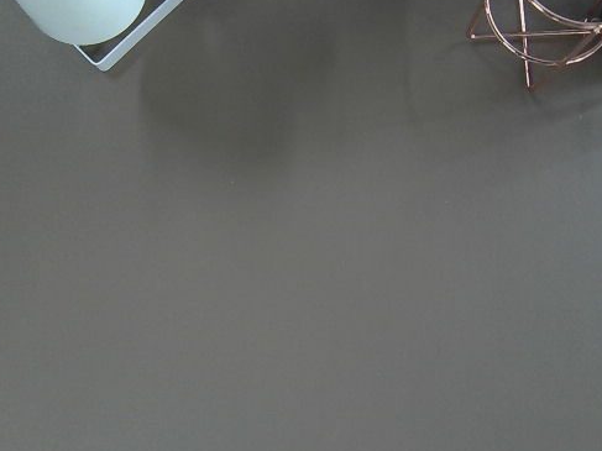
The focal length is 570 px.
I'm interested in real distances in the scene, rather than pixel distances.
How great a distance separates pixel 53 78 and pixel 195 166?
0.128 metres

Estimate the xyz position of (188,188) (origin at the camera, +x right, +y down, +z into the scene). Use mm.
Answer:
(-82, -27, 427)

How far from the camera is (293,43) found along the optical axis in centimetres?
43.1

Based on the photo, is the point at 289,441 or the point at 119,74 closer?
the point at 289,441

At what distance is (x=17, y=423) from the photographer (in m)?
0.420

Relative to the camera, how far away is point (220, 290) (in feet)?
1.375

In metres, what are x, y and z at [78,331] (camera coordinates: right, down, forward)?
(-0.158, 0.075, 0.423)

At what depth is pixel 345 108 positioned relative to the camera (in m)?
0.424

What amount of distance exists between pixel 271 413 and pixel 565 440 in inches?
8.08

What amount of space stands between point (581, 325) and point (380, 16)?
27.0 cm

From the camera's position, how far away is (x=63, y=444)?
16.40 inches

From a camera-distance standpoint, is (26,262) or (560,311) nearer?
(560,311)

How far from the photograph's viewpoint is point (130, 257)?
0.425m

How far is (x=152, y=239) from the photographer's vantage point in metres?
0.425

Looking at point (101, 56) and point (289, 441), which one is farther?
point (101, 56)

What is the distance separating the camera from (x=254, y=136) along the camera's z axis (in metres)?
0.427

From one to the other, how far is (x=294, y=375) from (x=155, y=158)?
0.187 meters

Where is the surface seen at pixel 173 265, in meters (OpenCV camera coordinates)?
(-0.092, 0.028, 0.423)

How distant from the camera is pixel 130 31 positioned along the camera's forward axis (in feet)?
1.428

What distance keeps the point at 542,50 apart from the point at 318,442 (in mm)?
330

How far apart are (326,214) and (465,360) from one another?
0.468 feet
